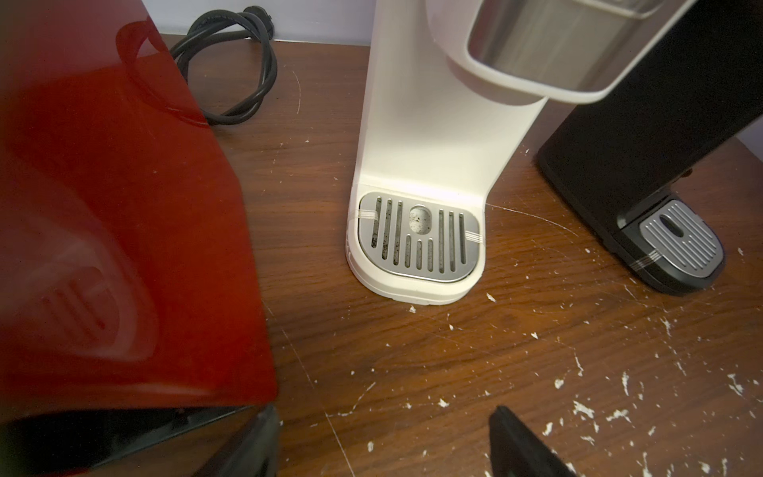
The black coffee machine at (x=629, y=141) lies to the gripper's right.
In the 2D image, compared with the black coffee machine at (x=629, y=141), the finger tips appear lower.
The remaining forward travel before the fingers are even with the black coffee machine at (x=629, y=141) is 20.0 cm.
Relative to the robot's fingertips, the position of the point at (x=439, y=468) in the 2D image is lower.
